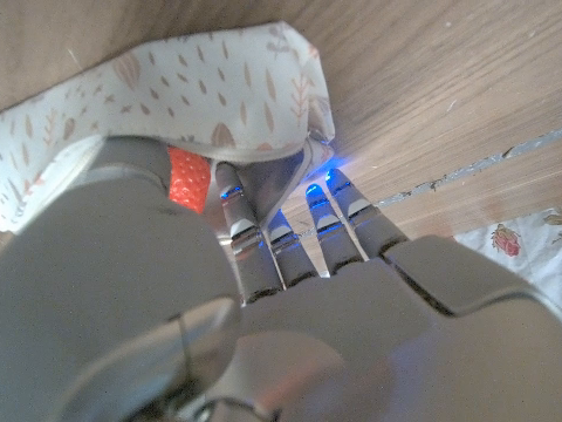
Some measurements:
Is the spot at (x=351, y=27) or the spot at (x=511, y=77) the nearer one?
the spot at (x=351, y=27)

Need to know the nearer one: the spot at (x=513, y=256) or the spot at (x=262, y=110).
the spot at (x=262, y=110)

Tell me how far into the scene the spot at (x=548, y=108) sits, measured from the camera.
6.2 inches

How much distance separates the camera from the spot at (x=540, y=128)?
7.0 inches

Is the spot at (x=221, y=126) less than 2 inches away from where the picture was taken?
no

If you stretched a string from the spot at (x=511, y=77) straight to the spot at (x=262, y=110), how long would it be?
5.4 inches

